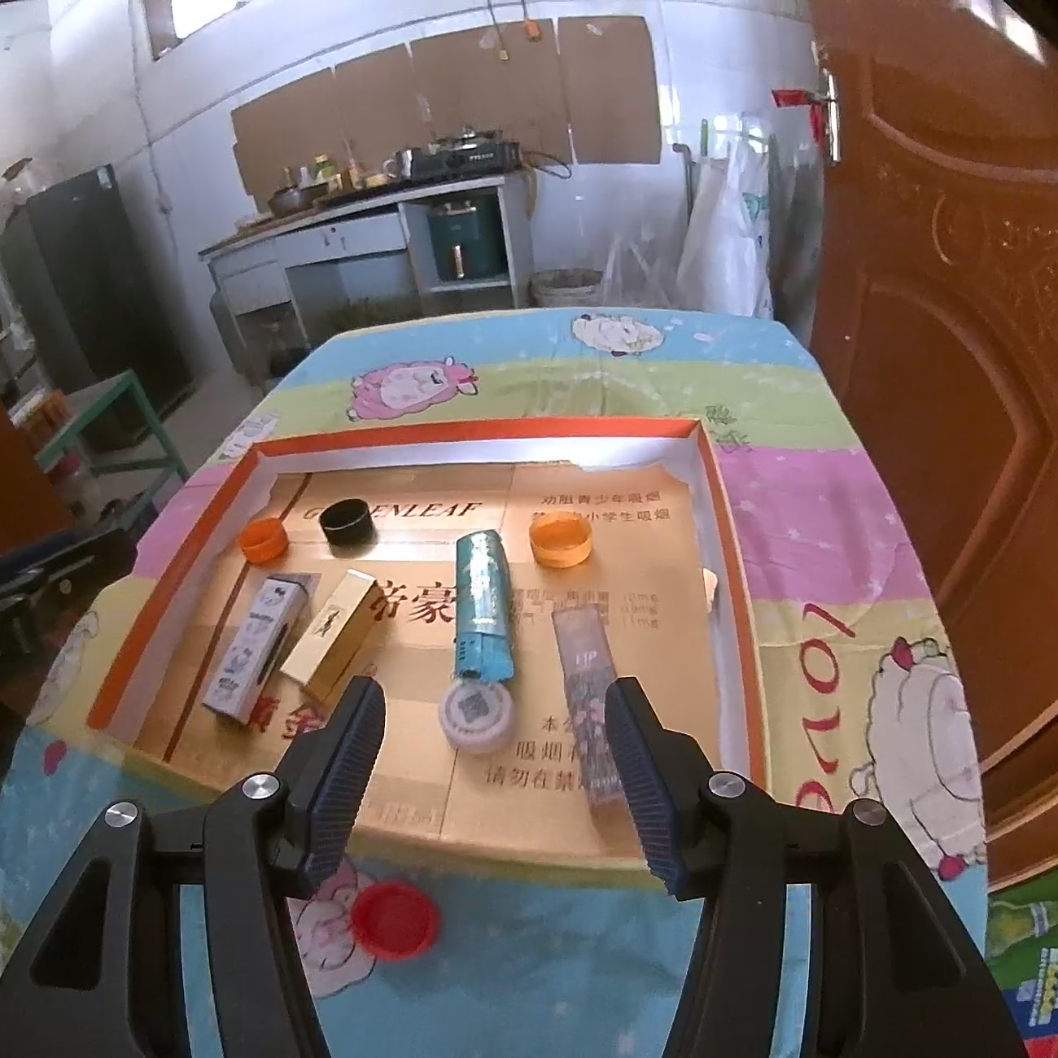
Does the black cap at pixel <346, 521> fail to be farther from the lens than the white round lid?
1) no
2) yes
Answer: 1)
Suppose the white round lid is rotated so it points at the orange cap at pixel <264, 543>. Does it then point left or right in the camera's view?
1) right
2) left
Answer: 2)
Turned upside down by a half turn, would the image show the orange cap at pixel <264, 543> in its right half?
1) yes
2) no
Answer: 1)
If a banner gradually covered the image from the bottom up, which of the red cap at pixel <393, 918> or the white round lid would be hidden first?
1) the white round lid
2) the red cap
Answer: 2)
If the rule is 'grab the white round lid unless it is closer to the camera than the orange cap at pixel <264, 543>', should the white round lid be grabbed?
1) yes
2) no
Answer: 2)
